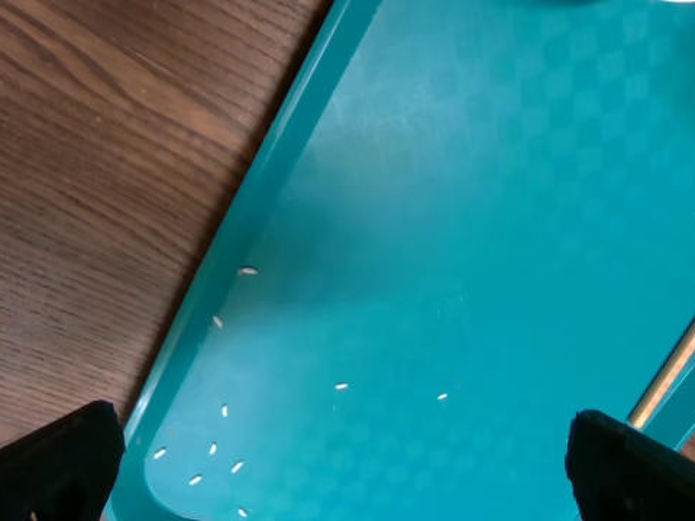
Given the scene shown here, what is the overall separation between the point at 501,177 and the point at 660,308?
13.3 cm

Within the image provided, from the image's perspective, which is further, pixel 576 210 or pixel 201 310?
pixel 576 210

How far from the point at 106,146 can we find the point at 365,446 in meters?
0.183

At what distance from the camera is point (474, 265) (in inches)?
8.68

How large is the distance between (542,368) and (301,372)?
0.131 meters

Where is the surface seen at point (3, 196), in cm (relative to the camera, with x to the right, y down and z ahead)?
(-12.3, -2.3, 16.7)

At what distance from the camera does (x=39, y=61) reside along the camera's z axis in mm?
155

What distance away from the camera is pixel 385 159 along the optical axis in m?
0.193

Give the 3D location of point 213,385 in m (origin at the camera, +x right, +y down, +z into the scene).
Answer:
(-0.060, 0.056, 0.210)

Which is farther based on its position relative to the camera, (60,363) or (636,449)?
(60,363)

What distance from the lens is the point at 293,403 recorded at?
0.223 metres

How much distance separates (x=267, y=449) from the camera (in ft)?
0.752

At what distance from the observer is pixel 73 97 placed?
161 millimetres

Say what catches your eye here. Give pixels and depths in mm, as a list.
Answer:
- flat teal serving tray (490, 217): 213 mm

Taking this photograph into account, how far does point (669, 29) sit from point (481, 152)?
0.098 meters

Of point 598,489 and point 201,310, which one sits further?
point 201,310

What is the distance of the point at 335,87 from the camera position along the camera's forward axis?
0.584 feet

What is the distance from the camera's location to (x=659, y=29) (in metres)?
0.201
